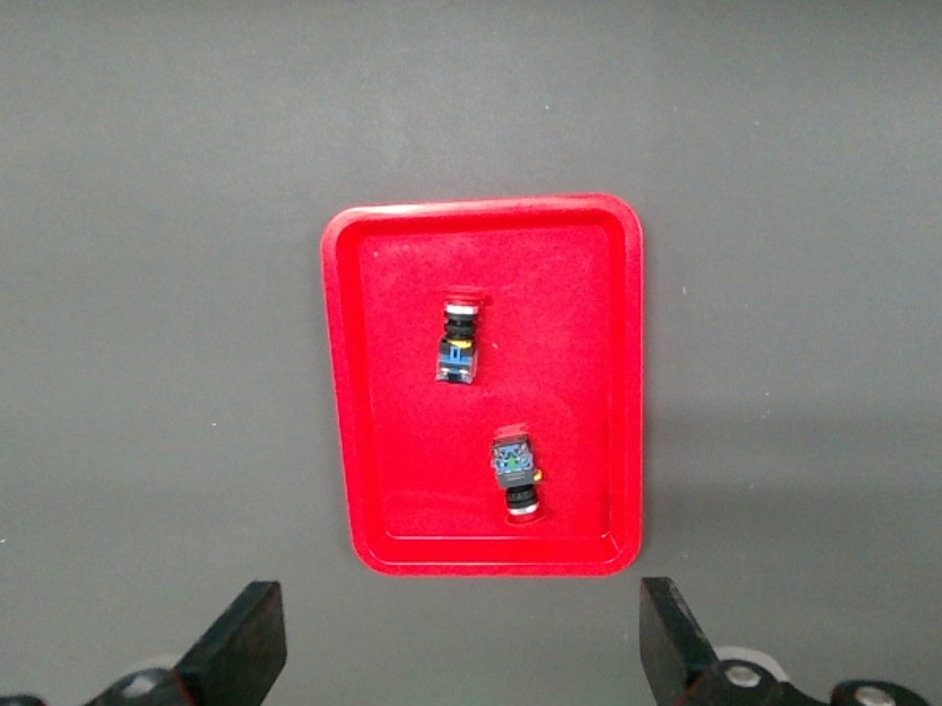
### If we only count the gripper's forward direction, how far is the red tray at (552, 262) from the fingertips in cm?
About 37.8 cm.

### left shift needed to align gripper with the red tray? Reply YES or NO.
NO.

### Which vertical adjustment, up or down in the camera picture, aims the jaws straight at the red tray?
Up.

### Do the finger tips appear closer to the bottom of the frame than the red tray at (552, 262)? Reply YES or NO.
YES.

